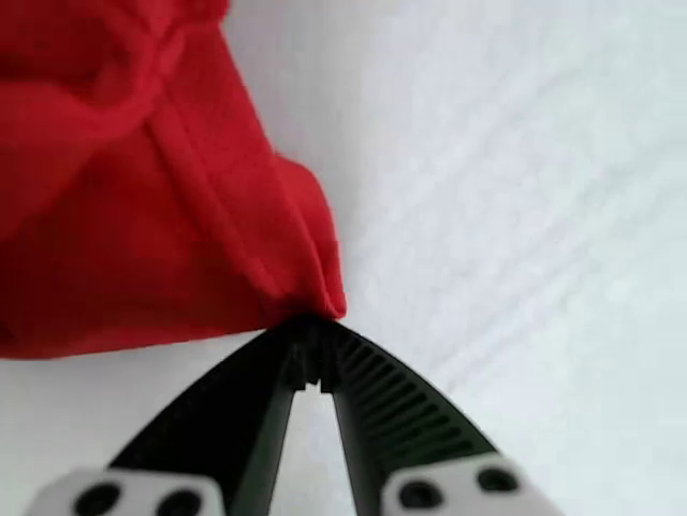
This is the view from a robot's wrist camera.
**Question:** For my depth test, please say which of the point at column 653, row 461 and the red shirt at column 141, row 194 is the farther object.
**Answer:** The point at column 653, row 461

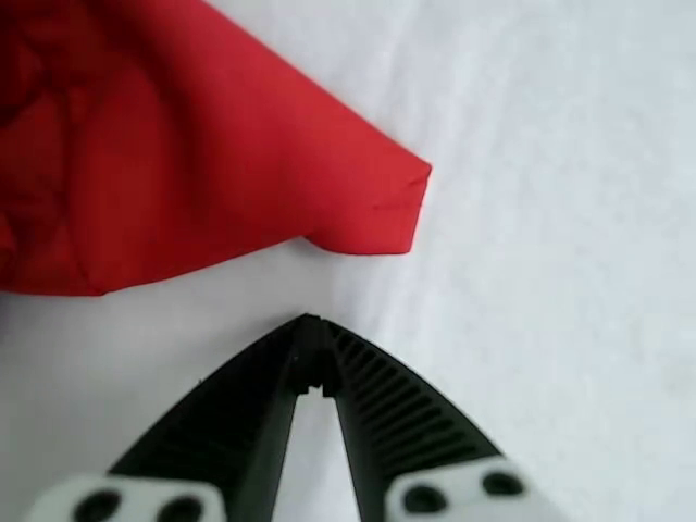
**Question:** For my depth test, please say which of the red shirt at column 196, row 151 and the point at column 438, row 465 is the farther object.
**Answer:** The red shirt at column 196, row 151

